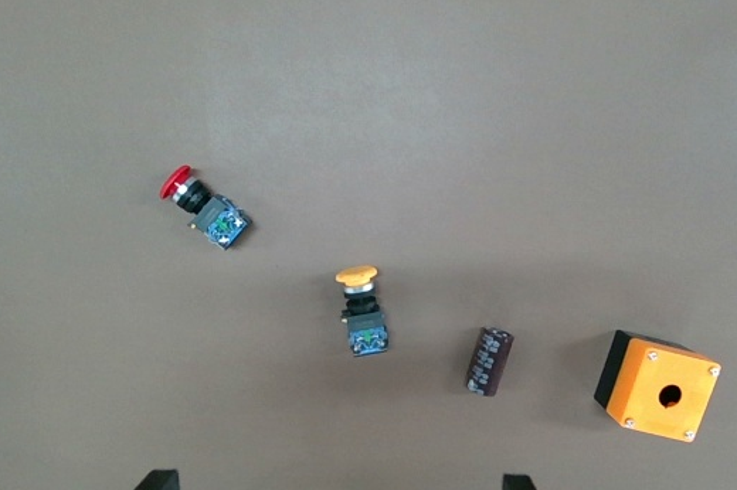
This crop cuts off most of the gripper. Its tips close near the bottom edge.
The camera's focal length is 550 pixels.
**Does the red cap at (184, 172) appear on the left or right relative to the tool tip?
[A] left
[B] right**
[A] left

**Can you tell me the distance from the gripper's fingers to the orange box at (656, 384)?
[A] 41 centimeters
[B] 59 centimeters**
[A] 41 centimeters

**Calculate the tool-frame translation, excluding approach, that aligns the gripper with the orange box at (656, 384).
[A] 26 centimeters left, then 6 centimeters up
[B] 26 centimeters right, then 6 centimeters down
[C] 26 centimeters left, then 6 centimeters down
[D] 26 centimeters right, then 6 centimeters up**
[B] 26 centimeters right, then 6 centimeters down

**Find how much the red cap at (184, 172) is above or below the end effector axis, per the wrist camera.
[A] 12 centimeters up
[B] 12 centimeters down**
[A] 12 centimeters up

